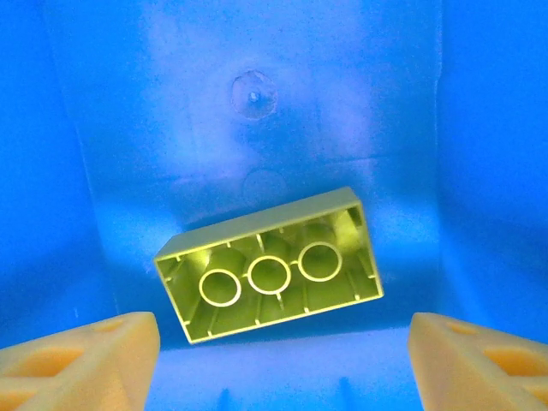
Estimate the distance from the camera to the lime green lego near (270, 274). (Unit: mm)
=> 121 millimeters
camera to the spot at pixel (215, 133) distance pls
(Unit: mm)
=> 119 millimeters
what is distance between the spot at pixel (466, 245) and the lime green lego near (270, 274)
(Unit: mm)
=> 69 millimeters
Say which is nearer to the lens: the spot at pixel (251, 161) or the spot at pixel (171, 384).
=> The spot at pixel (251, 161)
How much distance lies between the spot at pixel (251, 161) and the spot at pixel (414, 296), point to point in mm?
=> 83 millimeters
